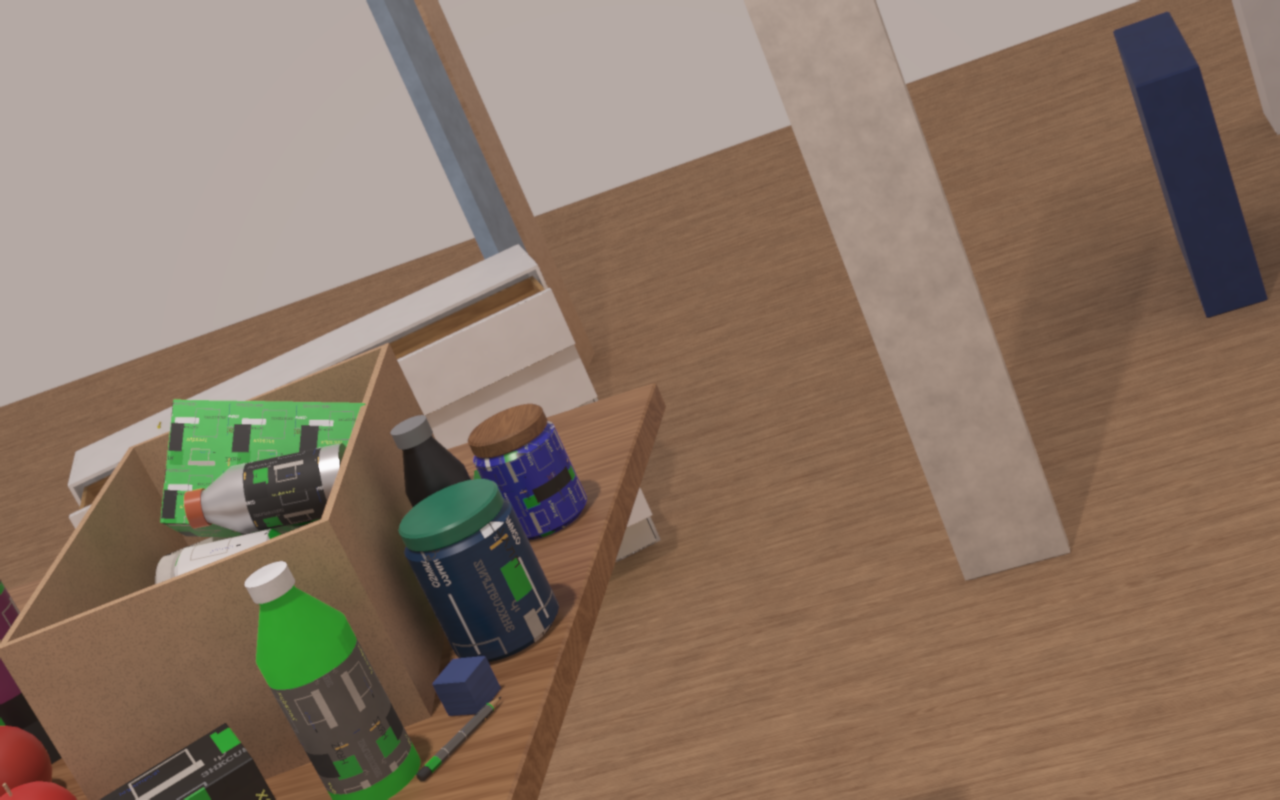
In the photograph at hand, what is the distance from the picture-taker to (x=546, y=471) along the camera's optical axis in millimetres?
1467

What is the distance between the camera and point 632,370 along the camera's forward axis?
4.229 metres

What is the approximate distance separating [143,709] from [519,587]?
0.929ft

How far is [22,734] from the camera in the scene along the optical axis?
1.384m

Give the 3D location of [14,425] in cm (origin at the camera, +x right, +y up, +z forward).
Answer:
(-224.9, -9.2, 633.4)

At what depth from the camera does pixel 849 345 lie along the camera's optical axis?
381.7 cm

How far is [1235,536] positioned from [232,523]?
1.666 meters

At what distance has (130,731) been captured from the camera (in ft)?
4.176

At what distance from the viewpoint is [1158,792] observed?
2.111 meters

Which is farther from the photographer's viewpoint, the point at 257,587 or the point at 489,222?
the point at 489,222

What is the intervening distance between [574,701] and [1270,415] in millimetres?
1212

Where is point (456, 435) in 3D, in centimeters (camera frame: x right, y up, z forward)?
(-31.5, -6.1, 302.8)

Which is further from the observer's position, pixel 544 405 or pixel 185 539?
pixel 544 405

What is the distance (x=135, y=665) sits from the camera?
125.4cm

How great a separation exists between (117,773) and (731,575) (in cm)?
185.6

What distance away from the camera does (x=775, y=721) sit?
101.78 inches

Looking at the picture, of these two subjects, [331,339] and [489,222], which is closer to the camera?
[331,339]
